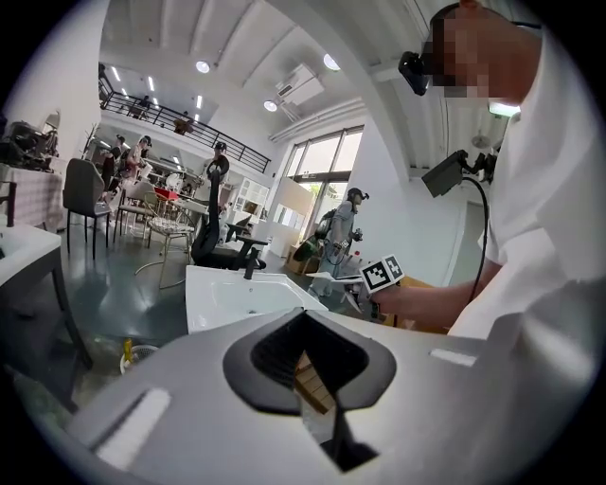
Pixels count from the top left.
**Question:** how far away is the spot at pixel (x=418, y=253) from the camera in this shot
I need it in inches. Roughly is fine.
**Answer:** 75 in

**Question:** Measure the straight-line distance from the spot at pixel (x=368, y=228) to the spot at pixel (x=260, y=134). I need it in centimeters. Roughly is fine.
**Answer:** 555 cm

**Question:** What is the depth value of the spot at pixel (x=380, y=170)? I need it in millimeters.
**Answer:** 2667 mm

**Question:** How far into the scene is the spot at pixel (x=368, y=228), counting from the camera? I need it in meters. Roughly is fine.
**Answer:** 2.62 m

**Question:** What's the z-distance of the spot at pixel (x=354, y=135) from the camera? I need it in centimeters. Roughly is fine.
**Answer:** 372 cm

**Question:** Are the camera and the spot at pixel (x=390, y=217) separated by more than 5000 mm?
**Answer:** no

